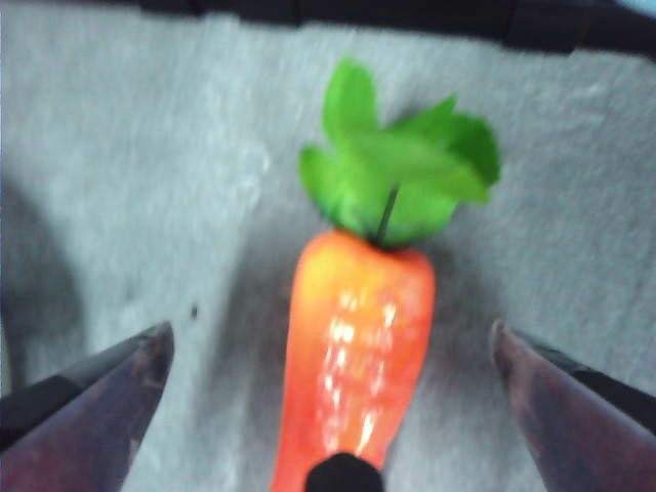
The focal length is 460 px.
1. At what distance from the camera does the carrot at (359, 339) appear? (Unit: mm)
118 mm
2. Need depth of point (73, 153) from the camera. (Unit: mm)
178 mm
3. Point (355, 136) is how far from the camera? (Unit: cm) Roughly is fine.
11 cm
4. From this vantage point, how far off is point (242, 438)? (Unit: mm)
150 mm
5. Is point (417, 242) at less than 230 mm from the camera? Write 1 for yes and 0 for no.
1
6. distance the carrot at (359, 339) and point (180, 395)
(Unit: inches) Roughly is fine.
3 in
